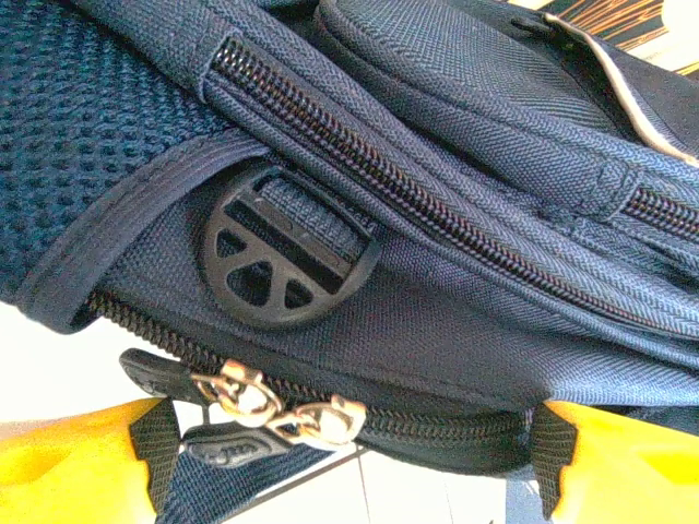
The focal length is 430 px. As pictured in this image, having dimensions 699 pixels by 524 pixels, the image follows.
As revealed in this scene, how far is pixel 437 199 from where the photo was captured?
82mm

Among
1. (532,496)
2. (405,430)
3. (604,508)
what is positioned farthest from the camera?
(532,496)

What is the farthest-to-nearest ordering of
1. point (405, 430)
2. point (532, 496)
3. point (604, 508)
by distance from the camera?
point (532, 496)
point (405, 430)
point (604, 508)

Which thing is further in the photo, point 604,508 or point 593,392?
point 593,392

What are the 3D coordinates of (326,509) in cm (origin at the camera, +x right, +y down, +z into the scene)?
(-1.1, 12.4, 21.8)

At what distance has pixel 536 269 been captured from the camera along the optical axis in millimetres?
85

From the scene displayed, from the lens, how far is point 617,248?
0.298 ft

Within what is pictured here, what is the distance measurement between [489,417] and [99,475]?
73 mm

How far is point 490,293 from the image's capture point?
0.291ft

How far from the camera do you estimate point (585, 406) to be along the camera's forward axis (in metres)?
0.087

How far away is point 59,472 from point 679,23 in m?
0.850

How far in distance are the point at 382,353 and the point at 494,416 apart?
28 millimetres

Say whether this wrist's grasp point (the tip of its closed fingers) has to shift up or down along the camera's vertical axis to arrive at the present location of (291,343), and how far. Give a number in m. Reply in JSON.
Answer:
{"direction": "up", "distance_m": 0.019}

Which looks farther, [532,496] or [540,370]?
[532,496]

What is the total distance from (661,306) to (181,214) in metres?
0.098

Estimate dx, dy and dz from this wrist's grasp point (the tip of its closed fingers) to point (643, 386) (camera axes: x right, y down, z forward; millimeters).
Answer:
(64, -7, 0)

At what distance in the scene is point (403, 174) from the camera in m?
0.081

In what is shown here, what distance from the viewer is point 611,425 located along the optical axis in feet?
0.253

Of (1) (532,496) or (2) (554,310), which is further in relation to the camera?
(1) (532,496)

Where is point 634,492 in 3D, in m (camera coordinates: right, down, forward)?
(0.042, 0.033, 0.062)

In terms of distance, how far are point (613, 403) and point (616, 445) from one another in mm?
29

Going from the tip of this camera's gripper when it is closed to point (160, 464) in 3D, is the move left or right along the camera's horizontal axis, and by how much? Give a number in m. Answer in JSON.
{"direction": "left", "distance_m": 0.039}

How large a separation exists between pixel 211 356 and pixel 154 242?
0.079 ft

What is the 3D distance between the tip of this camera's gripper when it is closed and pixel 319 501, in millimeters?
150

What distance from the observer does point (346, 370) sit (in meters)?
0.087

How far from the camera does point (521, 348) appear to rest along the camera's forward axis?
9.1 cm

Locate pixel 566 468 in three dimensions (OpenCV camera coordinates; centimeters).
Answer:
(4.1, 3.8, 8.0)
